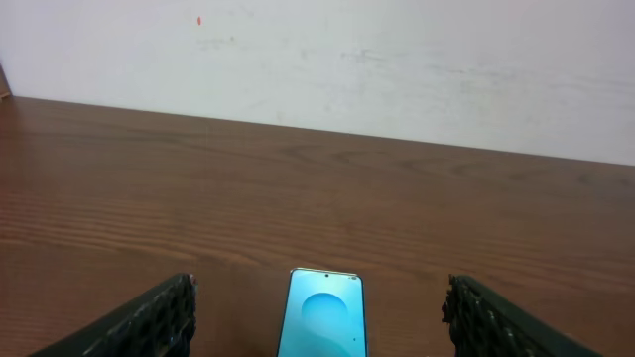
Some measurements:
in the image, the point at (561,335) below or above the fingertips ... below
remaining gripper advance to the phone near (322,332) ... 10.7 centimeters
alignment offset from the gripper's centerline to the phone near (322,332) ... right by 0.3 centimeters, down by 15.3 centimeters
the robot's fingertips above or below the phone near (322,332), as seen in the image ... above
